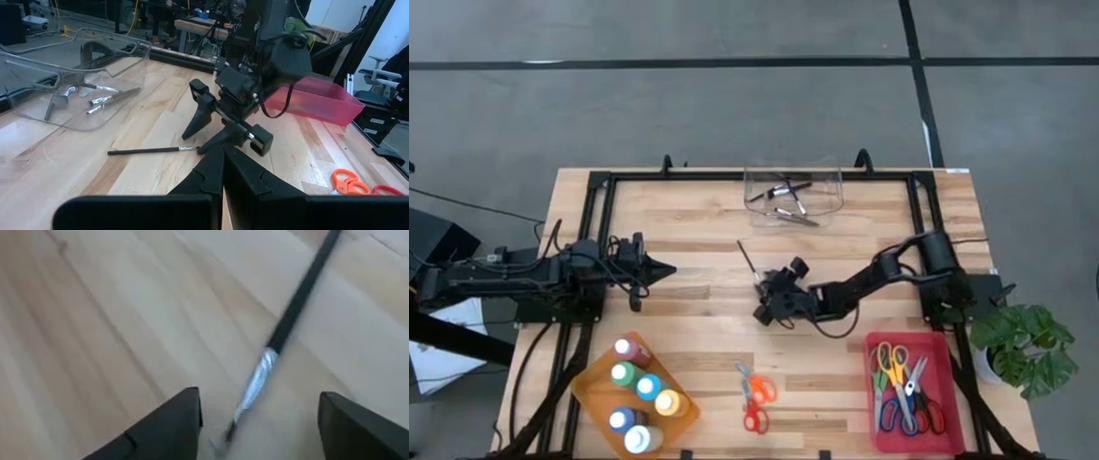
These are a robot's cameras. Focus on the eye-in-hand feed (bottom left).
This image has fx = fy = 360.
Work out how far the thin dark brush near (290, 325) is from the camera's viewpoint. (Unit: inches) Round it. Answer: 5
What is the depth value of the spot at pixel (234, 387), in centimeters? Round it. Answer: 12
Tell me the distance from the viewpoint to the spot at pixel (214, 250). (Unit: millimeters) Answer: 161
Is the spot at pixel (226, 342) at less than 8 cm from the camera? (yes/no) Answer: no
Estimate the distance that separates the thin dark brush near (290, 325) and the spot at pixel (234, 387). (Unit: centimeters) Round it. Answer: 4
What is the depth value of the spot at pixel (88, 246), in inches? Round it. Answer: 6
